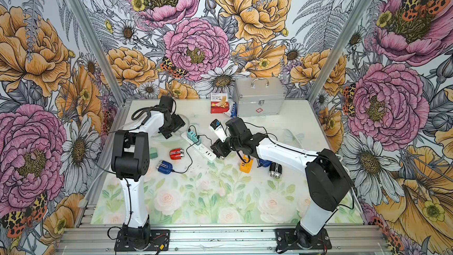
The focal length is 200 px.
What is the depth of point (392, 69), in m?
0.723
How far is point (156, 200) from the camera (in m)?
0.854
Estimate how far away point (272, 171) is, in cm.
91.4
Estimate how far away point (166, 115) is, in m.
0.775
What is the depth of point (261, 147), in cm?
62.5
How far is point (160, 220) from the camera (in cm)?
80.4
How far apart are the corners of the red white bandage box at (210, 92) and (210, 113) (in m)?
0.138
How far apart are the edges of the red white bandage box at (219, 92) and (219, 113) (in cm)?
14.0
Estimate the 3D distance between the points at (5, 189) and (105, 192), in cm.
36.5
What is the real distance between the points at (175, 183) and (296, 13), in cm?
94.0
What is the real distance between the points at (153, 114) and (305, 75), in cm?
90.1
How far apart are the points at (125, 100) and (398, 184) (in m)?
1.373
